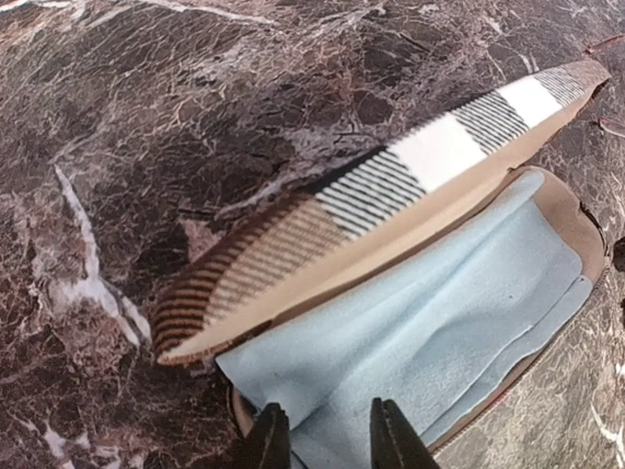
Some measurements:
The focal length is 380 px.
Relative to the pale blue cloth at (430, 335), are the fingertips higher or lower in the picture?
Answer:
The fingertips are lower in the picture.
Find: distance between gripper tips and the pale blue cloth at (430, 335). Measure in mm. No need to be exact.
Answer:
From the fingertips, the distance to the pale blue cloth at (430, 335) comes to 47 millimetres.
